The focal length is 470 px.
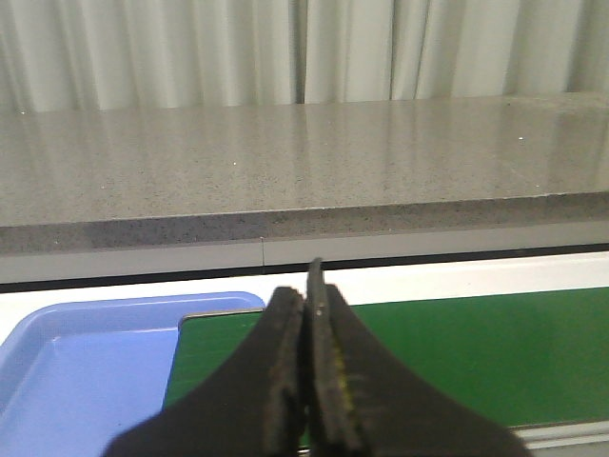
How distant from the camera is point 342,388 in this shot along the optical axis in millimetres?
73

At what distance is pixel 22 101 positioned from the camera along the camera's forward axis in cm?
112.8

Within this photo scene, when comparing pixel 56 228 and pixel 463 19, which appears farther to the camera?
pixel 463 19

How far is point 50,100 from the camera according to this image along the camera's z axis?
3.702ft

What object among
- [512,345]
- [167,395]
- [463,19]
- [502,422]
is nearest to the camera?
[502,422]

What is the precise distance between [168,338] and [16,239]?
0.24 m

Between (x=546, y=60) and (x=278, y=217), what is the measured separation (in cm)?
101.4

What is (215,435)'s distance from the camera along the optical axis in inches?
2.41

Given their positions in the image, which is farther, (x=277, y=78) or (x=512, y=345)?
(x=277, y=78)

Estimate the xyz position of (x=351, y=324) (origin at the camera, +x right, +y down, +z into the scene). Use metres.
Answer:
(0.009, 0.024, 0.094)

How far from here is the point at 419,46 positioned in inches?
46.48

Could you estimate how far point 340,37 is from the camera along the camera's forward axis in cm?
117.1

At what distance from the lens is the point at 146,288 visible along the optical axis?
607 mm

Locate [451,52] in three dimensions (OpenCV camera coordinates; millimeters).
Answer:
(382, -404, 1228)

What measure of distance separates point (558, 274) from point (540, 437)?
34.5 cm

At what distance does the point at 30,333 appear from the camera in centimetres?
49.1

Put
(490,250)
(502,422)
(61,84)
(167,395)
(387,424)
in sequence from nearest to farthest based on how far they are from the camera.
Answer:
1. (387,424)
2. (502,422)
3. (167,395)
4. (490,250)
5. (61,84)

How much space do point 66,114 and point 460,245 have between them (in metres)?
0.96

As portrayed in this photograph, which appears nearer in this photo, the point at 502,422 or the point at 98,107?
the point at 502,422

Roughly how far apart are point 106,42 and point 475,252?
95.4 centimetres

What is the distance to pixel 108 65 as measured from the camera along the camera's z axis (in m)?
1.13

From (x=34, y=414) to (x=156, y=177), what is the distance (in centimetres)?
37.8

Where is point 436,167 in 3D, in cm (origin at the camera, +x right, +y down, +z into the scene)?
(20.5, -6.3, 73.1)
